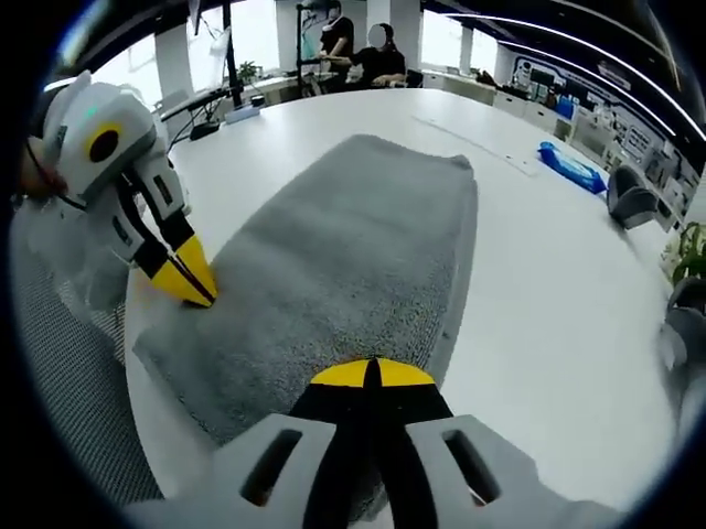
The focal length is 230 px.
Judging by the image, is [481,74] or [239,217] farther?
[481,74]

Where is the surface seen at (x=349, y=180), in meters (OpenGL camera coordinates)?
(-0.018, 0.083, -0.243)

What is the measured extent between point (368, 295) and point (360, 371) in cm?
6.4

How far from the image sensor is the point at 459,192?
0.236 m

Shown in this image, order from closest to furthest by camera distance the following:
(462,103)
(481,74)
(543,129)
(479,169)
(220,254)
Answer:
(220,254) < (479,169) < (462,103) < (543,129) < (481,74)

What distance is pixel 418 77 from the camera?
2.536m

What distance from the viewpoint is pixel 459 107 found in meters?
0.616

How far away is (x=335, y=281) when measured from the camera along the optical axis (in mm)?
158

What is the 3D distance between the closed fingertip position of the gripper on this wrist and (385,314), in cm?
2.4

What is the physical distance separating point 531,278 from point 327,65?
100.10 inches

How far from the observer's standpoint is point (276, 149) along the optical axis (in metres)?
0.335

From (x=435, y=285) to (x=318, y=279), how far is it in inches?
3.18

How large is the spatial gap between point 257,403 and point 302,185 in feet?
0.689

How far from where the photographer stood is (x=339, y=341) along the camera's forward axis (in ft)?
0.422

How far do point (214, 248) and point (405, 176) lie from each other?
21.4 centimetres

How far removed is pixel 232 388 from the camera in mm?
104

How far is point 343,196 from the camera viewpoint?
224 mm

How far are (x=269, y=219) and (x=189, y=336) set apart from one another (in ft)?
0.419

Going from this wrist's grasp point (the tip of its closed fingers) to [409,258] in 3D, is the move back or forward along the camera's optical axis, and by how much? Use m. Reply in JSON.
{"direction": "forward", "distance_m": 0.043}

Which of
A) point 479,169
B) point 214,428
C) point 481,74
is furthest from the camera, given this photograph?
point 481,74

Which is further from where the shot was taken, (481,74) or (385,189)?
(481,74)

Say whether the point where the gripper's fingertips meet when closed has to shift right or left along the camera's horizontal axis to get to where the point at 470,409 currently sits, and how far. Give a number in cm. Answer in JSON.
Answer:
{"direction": "right", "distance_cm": 4.9}

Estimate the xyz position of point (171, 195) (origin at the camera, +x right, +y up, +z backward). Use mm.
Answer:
(-137, 43, -118)

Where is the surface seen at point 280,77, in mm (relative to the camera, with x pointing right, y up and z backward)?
(-1000, 2111, -2018)

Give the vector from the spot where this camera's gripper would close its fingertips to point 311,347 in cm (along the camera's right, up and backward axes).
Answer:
(-4.2, 0.3, 0.2)

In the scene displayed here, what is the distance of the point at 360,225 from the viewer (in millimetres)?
196
